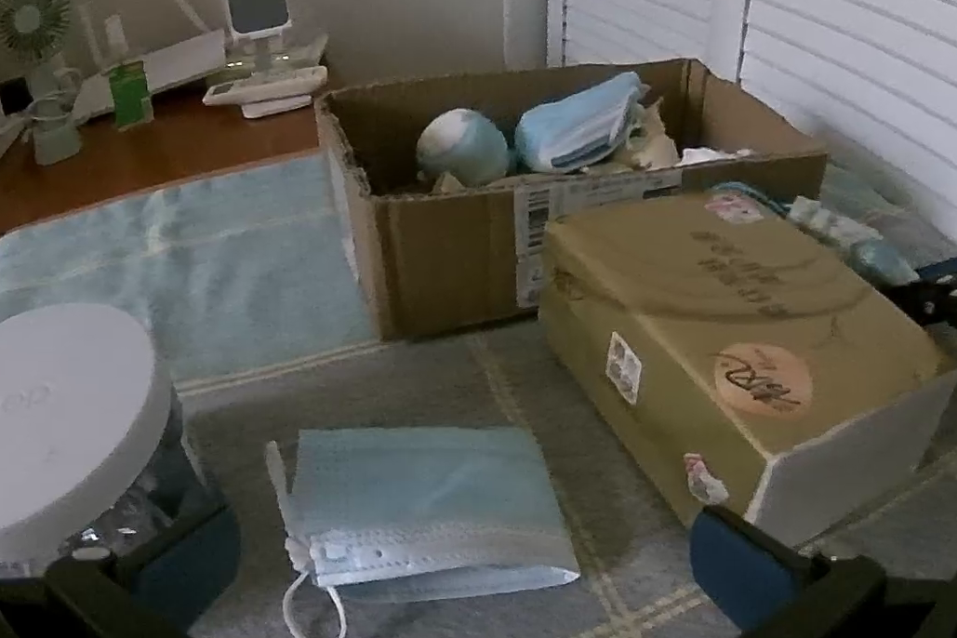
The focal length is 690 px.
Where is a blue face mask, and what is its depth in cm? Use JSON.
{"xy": [388, 512], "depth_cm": 19.0}
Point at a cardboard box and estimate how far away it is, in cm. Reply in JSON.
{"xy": [734, 353], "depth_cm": 18.8}
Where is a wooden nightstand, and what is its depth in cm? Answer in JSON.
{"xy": [192, 139], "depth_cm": 63.9}
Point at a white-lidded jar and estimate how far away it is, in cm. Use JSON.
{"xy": [42, 442], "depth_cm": 16.1}
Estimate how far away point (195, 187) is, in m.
0.418
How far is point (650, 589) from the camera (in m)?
0.198
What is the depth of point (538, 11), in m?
0.938
